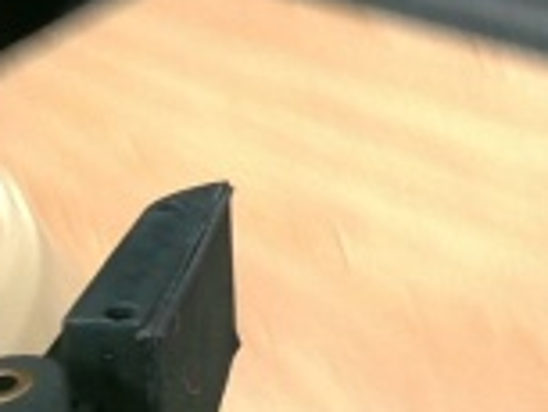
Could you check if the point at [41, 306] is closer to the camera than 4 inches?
Nope.
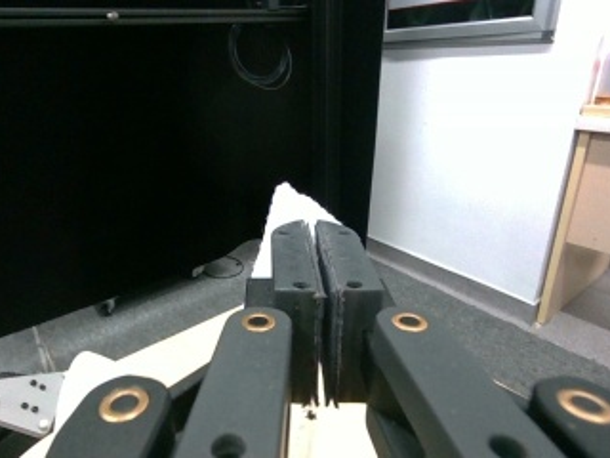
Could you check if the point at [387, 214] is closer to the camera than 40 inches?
Nope.
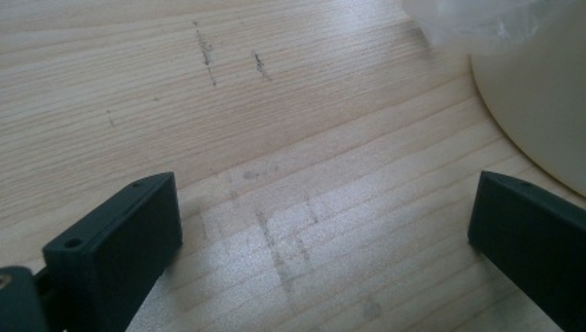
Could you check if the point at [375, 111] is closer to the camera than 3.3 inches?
Nope.
